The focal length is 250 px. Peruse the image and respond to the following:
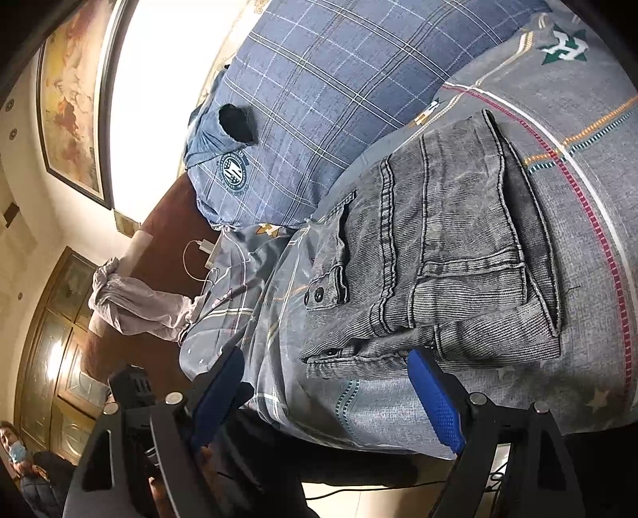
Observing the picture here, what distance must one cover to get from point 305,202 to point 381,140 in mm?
276

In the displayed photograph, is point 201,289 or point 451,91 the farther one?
point 201,289

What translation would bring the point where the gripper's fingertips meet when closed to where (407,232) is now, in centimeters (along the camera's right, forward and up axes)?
(6.0, 3.9, 7.1)

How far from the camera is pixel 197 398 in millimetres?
70

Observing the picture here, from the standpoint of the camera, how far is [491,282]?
108 mm

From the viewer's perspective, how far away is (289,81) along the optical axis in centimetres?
41.3

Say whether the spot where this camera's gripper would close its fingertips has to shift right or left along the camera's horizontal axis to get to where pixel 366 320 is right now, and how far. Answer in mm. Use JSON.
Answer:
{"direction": "right", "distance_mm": 27}

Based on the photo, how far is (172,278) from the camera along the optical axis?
0.75m

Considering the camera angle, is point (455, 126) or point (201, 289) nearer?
point (455, 126)

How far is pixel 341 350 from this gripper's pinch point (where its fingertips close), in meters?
0.06

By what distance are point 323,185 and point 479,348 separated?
0.55 m

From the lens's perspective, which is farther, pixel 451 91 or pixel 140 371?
pixel 451 91

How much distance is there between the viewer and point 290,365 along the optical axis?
1.100ft

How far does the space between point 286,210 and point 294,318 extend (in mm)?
392

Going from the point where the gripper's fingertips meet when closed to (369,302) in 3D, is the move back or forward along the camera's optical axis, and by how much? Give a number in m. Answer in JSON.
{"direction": "forward", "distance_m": 0.052}

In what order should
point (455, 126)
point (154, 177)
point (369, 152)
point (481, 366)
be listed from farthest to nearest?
point (154, 177) > point (369, 152) > point (455, 126) > point (481, 366)

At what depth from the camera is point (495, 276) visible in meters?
0.11

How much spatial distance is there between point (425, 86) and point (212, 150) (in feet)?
1.92

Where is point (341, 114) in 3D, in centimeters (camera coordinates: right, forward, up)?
(4.0, 43.2, 34.9)

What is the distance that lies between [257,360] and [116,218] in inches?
74.31

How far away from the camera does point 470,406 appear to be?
65mm

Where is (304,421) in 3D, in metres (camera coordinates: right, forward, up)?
(-0.025, 0.278, -0.183)

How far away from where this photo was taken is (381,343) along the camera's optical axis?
15.7 cm

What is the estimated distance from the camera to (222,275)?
0.70 metres

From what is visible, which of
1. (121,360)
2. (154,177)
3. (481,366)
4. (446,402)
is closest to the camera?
(446,402)

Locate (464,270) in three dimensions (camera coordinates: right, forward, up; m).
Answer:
(0.081, 0.124, 0.005)

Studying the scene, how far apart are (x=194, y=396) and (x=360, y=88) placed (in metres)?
0.54
